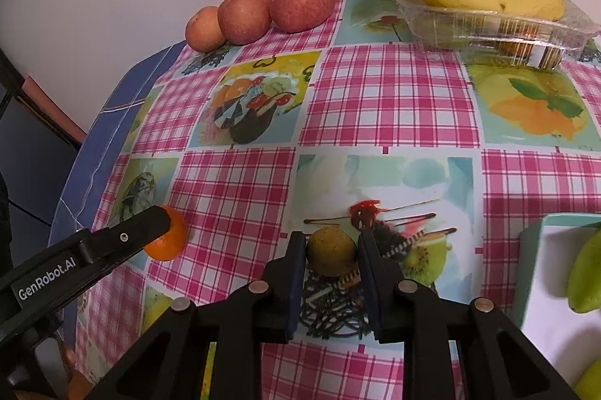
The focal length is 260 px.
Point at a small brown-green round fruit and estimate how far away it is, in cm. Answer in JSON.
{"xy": [331, 248], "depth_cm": 11.9}
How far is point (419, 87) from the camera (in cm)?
17.4
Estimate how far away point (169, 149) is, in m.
0.229
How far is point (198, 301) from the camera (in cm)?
14.8
